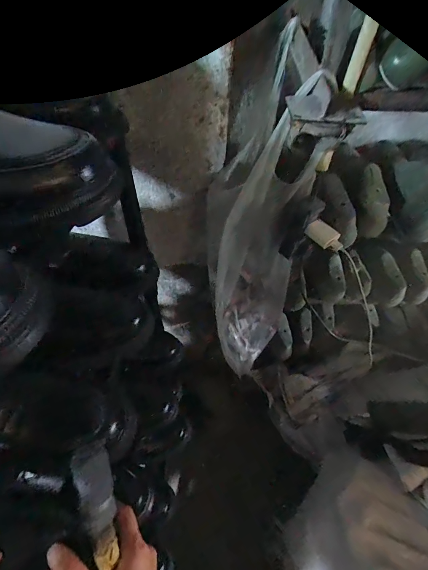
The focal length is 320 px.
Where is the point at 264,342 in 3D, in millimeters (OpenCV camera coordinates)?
(134, 151, 835)

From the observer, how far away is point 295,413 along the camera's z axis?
104.8cm

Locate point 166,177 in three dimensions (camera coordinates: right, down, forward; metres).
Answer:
(-0.095, -0.216, 0.636)

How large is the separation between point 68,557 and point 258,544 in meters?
0.757

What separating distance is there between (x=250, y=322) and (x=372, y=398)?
46.7cm

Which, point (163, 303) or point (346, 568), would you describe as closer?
point (346, 568)

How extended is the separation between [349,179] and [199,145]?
300mm

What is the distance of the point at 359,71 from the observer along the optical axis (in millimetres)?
387

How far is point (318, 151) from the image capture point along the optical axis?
476mm

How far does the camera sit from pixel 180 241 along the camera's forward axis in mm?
779

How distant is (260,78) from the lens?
63.3cm

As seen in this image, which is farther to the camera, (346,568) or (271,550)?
(271,550)

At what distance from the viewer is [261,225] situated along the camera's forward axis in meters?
0.602

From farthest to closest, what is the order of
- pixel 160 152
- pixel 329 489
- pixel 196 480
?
pixel 196 480
pixel 329 489
pixel 160 152

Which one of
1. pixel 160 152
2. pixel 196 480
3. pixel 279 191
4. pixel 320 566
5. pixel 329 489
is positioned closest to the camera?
pixel 279 191

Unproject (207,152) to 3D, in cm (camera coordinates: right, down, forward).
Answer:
(-1.2, -24.9, 59.6)

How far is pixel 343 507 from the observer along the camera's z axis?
709 mm

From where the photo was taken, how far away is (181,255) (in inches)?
32.29

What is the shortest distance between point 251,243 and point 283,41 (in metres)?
0.357

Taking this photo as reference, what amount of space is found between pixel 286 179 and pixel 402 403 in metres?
0.757

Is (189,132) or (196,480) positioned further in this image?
(196,480)

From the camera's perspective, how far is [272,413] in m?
1.058

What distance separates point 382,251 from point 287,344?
0.363m
